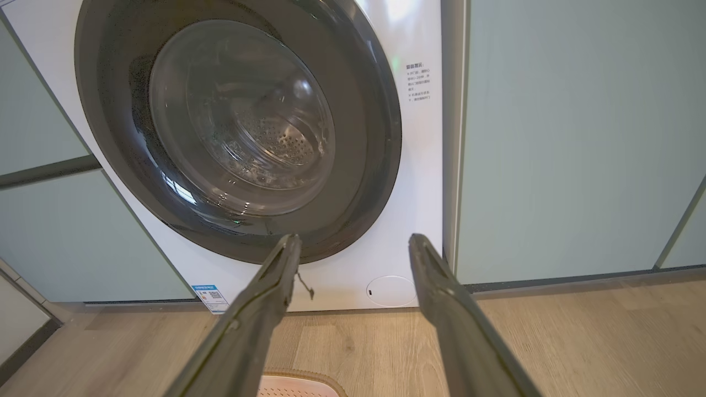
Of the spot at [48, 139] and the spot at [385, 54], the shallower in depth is the spot at [385, 54].
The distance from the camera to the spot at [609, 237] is 0.508 meters.
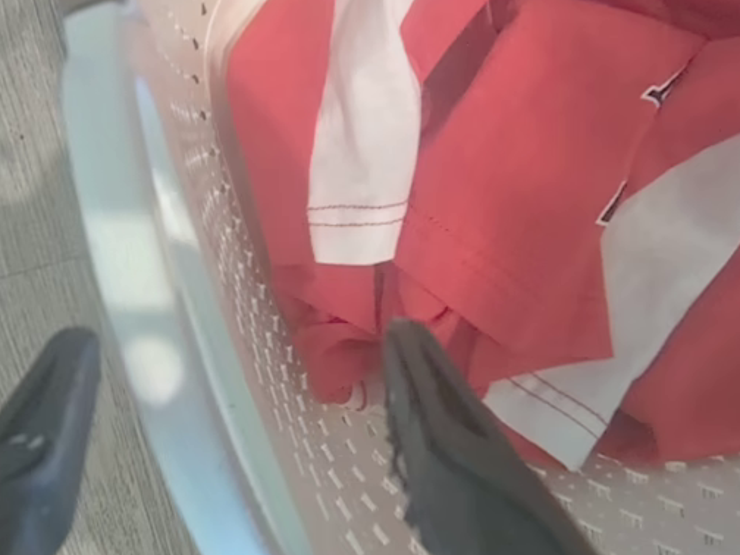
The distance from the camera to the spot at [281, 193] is 0.216 meters.
